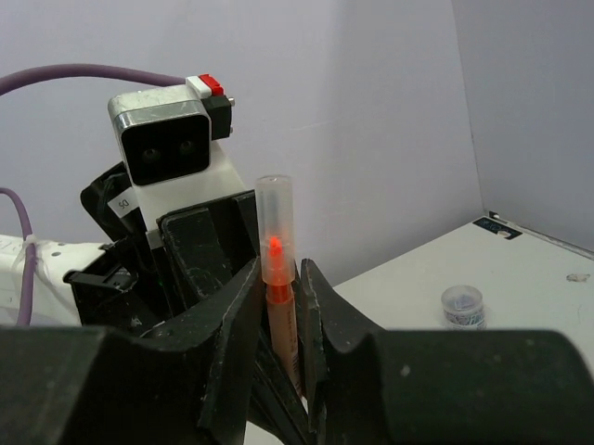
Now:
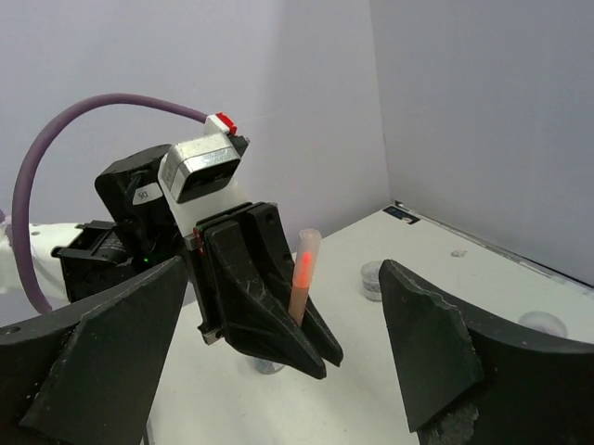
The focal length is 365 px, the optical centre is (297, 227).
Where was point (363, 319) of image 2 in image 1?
hidden
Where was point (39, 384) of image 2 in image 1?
on the gripper
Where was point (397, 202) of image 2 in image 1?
[492, 213]
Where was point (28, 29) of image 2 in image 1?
[87, 55]
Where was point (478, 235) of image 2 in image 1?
out of view
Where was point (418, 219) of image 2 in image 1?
[519, 233]
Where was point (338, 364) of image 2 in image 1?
moved
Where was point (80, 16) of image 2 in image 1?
[132, 36]
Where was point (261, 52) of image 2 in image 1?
[318, 52]
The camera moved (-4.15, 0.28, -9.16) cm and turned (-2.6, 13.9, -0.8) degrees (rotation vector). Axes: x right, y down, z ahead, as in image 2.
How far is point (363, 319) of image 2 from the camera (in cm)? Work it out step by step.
In image 1: hidden, so can't triangulate
Depth ≈ 65.6 cm
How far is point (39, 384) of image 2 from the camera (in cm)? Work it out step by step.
In image 1: it moves with the camera, so can't triangulate
Depth ≈ 6.6 cm
